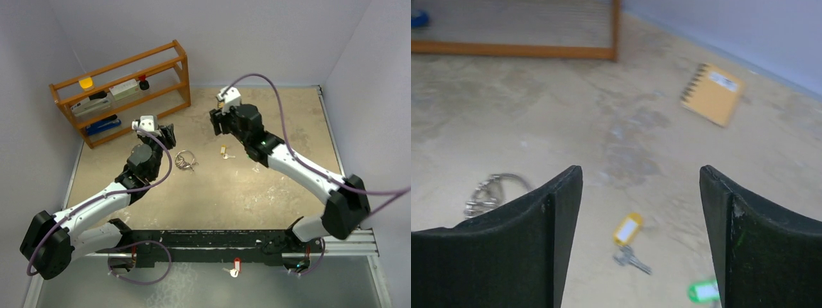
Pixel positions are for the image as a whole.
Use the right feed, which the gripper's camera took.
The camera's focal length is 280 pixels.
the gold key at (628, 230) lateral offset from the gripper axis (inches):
left by 0.7
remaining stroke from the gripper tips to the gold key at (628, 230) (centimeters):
6.0
